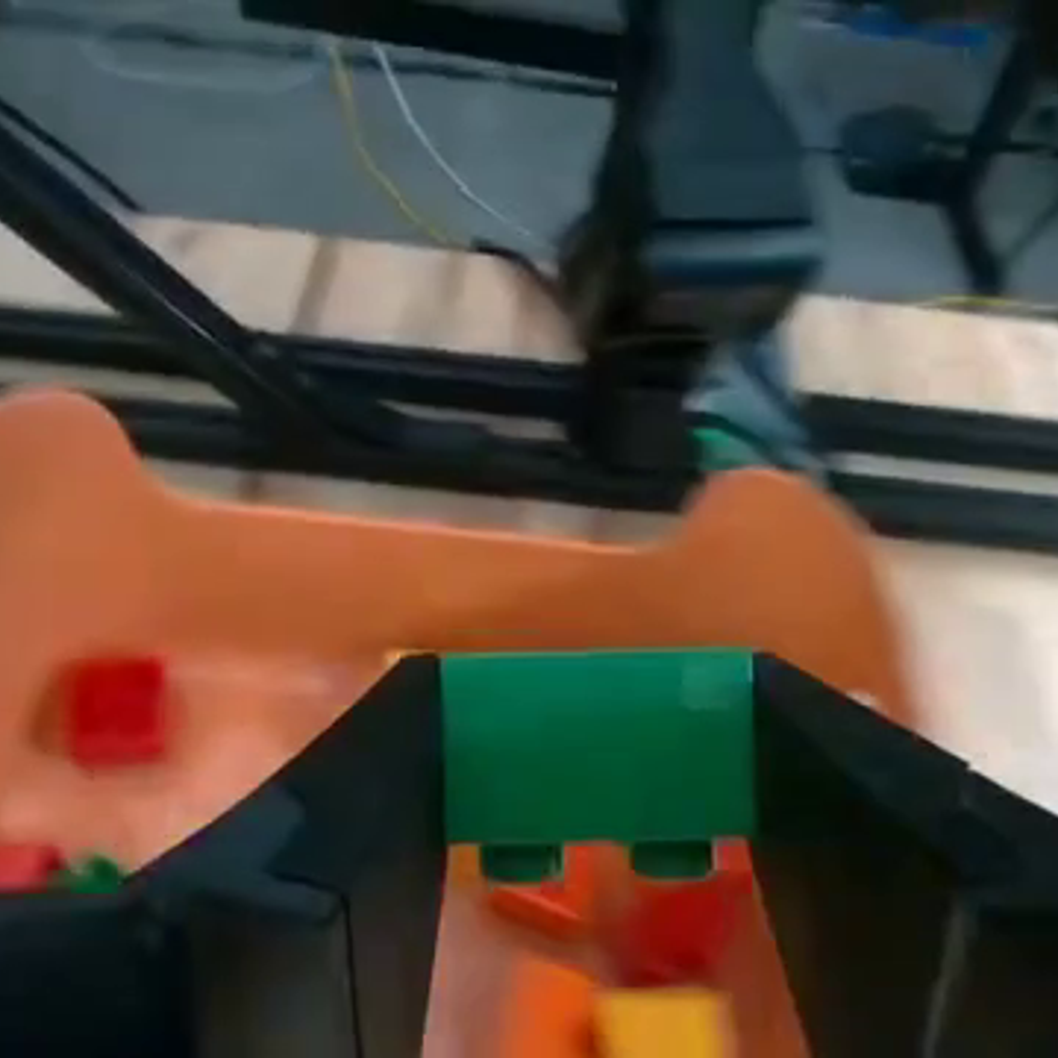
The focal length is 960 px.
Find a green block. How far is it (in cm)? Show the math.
Location: (595, 739)
Opposite edges: (596, 652), (600, 837)
Span in the image = √((600 − 596)² + (837 − 652)²) = 185 px
True span ≈ 1.9 cm
Distance = focal length × true span ÷ span in the image = 960 × 1.9 ÷ 185 = 9.9 cm
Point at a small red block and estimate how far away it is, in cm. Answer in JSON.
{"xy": [1, 865], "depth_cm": 27.6}
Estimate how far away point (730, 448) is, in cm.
42.1
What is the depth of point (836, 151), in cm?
245.0
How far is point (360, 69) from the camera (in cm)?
239.2
